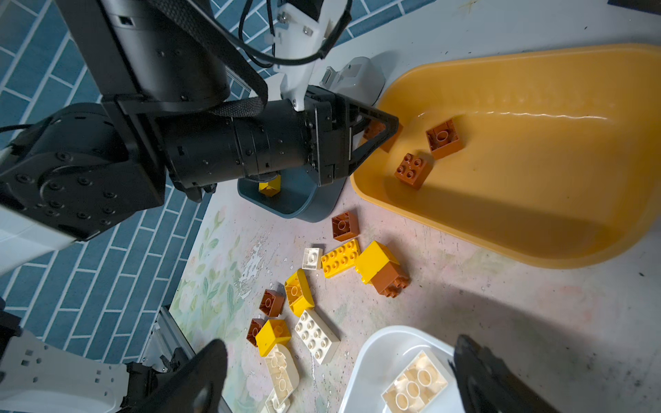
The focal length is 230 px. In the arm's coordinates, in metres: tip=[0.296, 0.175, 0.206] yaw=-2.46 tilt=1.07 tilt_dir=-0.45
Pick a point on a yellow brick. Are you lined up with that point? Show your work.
Yellow brick: pixel (375, 257)
Where the gripper would land, going straight down: (432, 340)
Error right in the image ≈ -0.061 m
Error up in the image ≈ 0.082 m
Image right, in the arm's axes = (cos(yaw), sin(yaw)) = (cos(-2.46), sin(-2.46)) = (-0.777, -0.630)
Image up, in the arm's axes = (-sin(yaw), cos(yaw)) = (0.630, -0.777)
Move = error right · image right + error up · image up = -0.061 · (-0.777, -0.630) + 0.082 · (0.630, -0.777) = (0.099, -0.025) m
Target = tip + move = (0.296, 0.175) + (0.099, -0.025) = (0.395, 0.150) m
Distance to move = √(0.099² + (-0.025)²) = 0.102 m
Lined up (within 0.02 m)? 0.102 ≥ 0.02, so no
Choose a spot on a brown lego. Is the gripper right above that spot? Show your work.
Brown lego: pixel (414, 168)
Where the gripper would land, going straight down: (432, 340)
Error right in the image ≈ 0.001 m
Error up in the image ≈ 0.179 m
Image right, in the arm's axes = (cos(yaw), sin(yaw)) = (cos(-2.46), sin(-2.46)) = (-0.777, -0.630)
Image up, in the arm's axes = (-sin(yaw), cos(yaw)) = (0.630, -0.777)
Move = error right · image right + error up · image up = 0.001 · (-0.777, -0.630) + 0.179 · (0.630, -0.777) = (0.112, -0.140) m
Target = tip + move = (0.296, 0.175) + (0.112, -0.140) = (0.408, 0.035) m
Distance to move = √(0.112² + (-0.140)²) = 0.179 m
Lined up (within 0.02 m)? 0.179 ≥ 0.02, so no
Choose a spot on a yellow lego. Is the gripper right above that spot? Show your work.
Yellow lego: pixel (341, 258)
Where the gripper would land, going straight down: (432, 340)
Error right in the image ≈ -0.126 m
Error up in the image ≈ 0.096 m
Image right, in the arm's axes = (cos(yaw), sin(yaw)) = (cos(-2.46), sin(-2.46)) = (-0.777, -0.630)
Image up, in the arm's axes = (-sin(yaw), cos(yaw)) = (0.630, -0.777)
Move = error right · image right + error up · image up = -0.126 · (-0.777, -0.630) + 0.096 · (0.630, -0.777) = (0.158, 0.005) m
Target = tip + move = (0.296, 0.175) + (0.158, 0.005) = (0.454, 0.180) m
Distance to move = √(0.158² + 0.005²) = 0.158 m
Lined up (within 0.02 m)? 0.158 ≥ 0.02, so no
